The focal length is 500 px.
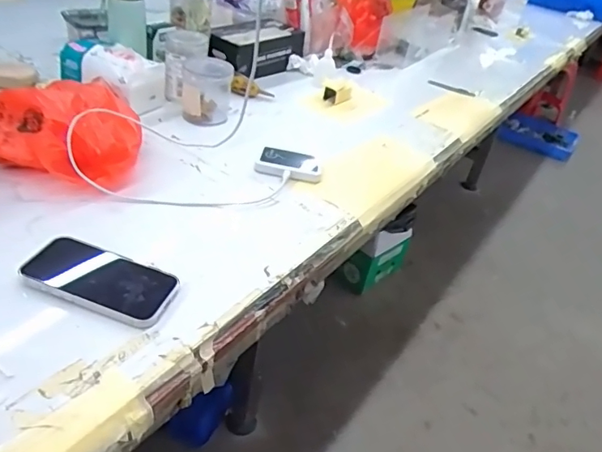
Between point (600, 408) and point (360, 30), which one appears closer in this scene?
point (360, 30)

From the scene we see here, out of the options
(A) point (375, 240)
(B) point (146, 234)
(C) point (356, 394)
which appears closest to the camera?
(B) point (146, 234)

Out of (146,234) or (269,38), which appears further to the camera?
(269,38)

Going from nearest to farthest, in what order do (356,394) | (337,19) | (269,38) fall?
(269,38) < (337,19) < (356,394)

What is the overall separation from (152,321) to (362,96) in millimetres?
716

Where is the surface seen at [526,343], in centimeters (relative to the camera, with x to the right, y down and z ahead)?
(74.0, 38.6, 166.7)

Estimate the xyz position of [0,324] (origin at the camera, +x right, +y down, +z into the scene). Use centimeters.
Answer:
(-27.1, 8.8, 44.4)

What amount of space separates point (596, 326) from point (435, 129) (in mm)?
1206

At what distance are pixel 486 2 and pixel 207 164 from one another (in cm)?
160.3

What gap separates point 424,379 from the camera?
56.47 inches

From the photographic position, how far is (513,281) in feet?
6.272

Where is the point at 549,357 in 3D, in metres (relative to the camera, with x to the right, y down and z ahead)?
(0.797, 0.421, 1.629)

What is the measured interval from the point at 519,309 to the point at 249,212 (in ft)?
4.724

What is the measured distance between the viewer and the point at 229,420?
1.188m

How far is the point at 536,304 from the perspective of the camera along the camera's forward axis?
1835 millimetres

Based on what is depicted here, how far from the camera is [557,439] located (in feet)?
4.465

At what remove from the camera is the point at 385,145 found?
90.0cm

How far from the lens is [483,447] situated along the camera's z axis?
1.295 meters

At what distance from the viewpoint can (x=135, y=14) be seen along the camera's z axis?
863 millimetres

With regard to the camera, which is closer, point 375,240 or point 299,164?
point 299,164

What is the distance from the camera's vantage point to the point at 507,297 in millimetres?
1835

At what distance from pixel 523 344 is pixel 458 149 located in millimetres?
973

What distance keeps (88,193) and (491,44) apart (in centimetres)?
167.5
